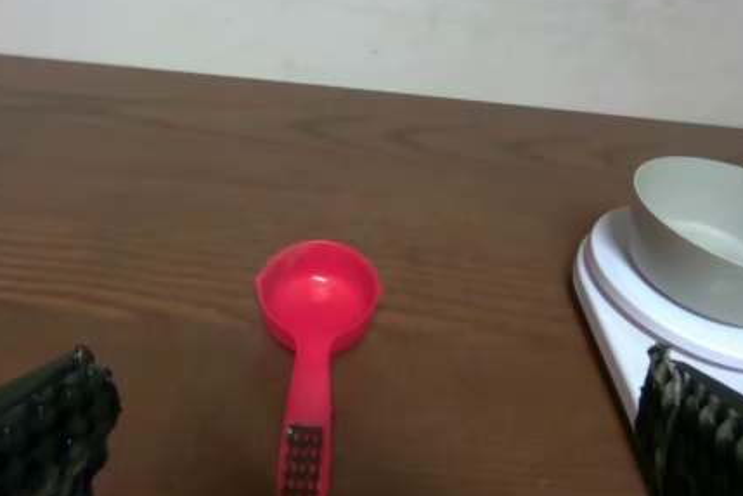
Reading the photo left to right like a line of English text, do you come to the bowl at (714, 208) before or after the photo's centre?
after
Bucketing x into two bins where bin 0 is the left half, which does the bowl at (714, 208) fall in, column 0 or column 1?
column 1
